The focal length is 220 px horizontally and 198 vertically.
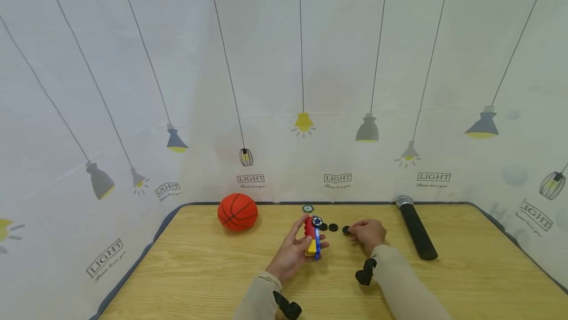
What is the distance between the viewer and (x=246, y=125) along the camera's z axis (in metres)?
0.66

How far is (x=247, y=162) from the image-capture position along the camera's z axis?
28.51 inches

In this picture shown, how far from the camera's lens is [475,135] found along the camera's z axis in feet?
1.99

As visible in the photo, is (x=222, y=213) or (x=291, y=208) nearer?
(x=222, y=213)

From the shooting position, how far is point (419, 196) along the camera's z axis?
2.378 feet

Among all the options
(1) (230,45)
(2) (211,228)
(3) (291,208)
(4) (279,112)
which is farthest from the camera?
(3) (291,208)

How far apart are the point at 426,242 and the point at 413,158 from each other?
25.8cm

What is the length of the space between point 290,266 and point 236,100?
1.577ft

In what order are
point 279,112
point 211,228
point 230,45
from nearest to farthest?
point 230,45 < point 279,112 < point 211,228

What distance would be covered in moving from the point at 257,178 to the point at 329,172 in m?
0.24

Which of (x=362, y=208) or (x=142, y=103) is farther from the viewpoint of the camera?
(x=362, y=208)

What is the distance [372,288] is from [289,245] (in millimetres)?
210

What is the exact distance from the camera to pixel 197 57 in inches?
21.64

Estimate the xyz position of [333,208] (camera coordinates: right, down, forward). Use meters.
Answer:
(0.170, 0.181, 0.751)

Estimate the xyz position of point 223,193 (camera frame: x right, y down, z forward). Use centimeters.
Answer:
(-21.4, 13.0, 79.0)

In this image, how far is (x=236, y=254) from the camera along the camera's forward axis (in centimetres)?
61.3

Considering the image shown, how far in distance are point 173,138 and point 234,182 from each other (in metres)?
0.24

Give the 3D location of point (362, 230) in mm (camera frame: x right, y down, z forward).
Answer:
(199, 197, 561)

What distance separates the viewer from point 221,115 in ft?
2.10

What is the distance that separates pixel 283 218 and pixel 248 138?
0.31 meters

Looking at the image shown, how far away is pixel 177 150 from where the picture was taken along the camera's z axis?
69.1 centimetres

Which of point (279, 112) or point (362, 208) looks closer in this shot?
point (279, 112)

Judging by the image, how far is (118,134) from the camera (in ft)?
1.86
